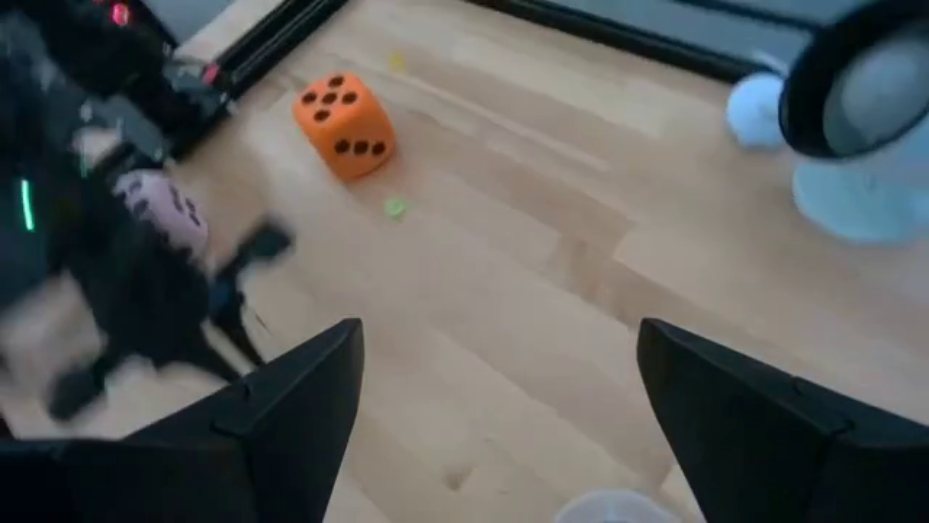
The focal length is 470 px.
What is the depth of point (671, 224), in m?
0.428
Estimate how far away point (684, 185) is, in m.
0.444
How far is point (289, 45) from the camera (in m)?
0.665
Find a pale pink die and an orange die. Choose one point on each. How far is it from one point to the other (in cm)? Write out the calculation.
Pale pink die: pixel (156, 201), depth ≈ 46.4 cm
Orange die: pixel (340, 115), depth ≈ 46.4 cm
Difference across the image ≈ 20.1 cm
Depth difference = 46.4 - 46.4 = 0.0 cm
Straight-line distance = √(difference across the image² + depth difference²) = √(20.1² + 0.0²) = 20.1 cm
